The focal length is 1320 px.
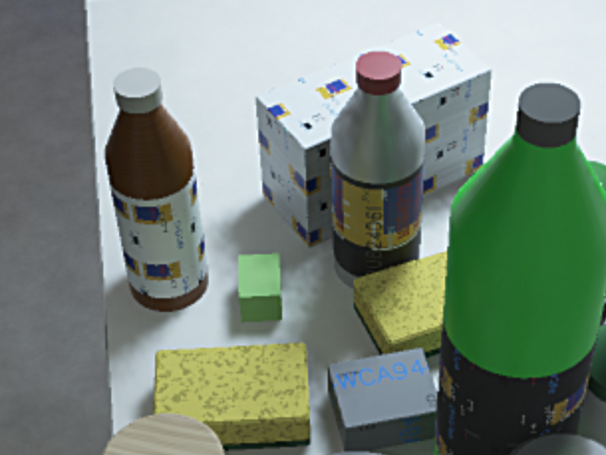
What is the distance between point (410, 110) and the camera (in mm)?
880

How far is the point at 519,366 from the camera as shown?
0.703 metres

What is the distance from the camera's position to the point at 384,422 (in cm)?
84.7

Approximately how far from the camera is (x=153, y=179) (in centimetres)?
87.0

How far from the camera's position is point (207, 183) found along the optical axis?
1056 mm

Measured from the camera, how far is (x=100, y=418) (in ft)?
6.187

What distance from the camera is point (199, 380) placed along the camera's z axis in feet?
2.869

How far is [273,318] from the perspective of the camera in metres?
0.949
